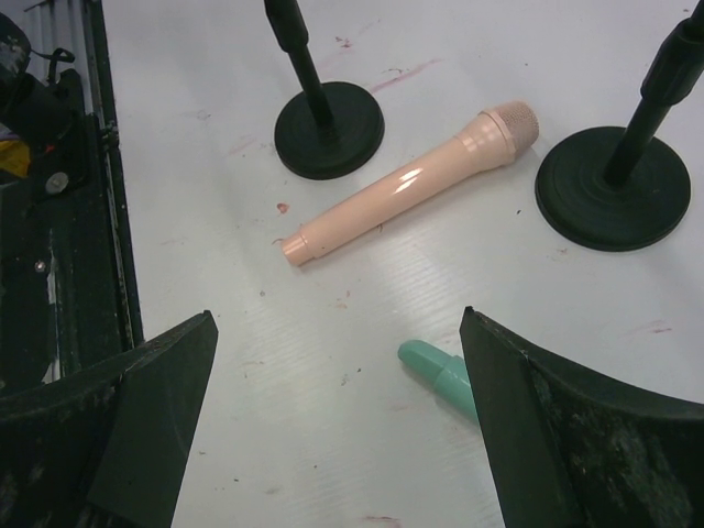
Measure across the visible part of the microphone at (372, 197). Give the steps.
Actual size ≈ 23.1 cm
Opposite edges: (282, 243), (535, 117)
Size in the image = sqrt((535 - 282)^2 + (243 - 117)^2) = 283 px
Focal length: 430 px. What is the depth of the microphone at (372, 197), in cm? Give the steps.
Distance from the camera = focal length * actual size / size in the image = 430 * 23.1 / 283 = 35.1 cm
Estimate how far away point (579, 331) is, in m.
0.311
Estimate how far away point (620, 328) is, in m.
0.306
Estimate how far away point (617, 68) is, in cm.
39.1
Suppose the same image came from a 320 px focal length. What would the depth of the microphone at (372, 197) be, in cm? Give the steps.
Distance from the camera = focal length * actual size / size in the image = 320 * 23.1 / 283 = 26.1 cm
